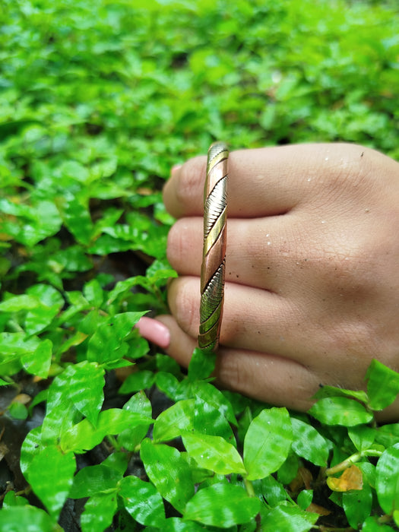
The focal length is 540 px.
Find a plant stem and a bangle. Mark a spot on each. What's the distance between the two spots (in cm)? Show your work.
Plant stem: at (352, 460), depth ~ 17.1 cm
Bangle: at (213, 247), depth ~ 17.1 cm
Gap in the image plane ~ 8.0 cm
Depth gap = 17.1 - 17.1 = 0.0 cm
Total distance = sqrt(gap in the image plane**2 + depth gap**2) = sqrt(8.0**2 + 0.0**2) = 8.0 cm
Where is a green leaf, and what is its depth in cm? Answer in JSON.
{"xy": [101, 430], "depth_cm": 15.9}
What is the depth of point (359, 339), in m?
0.182
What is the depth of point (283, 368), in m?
0.190
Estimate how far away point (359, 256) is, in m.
0.181
